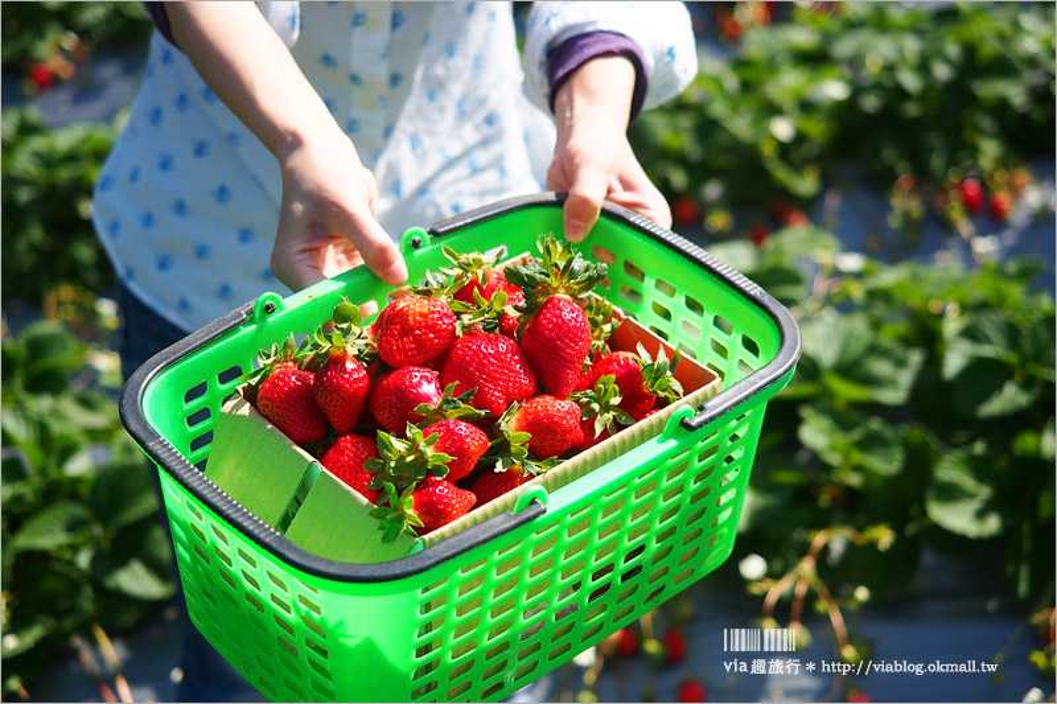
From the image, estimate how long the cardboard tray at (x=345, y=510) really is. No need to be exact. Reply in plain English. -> The overall length of the cardboard tray at (x=345, y=510) works out to 240 millimeters.
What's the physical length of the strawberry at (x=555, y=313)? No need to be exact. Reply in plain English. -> Physically, the strawberry at (x=555, y=313) is about 80 millimeters in length.
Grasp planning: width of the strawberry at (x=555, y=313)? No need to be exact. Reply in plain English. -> A grasp on the strawberry at (x=555, y=313) requires a jaw opening of about 32 millimeters.
